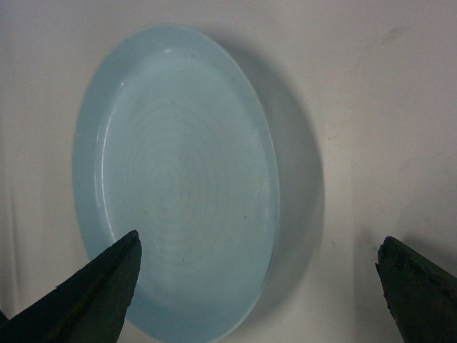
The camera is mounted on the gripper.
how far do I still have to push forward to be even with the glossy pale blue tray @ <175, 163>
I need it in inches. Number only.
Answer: 3.0
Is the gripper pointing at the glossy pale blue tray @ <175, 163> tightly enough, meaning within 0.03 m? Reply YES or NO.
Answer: NO
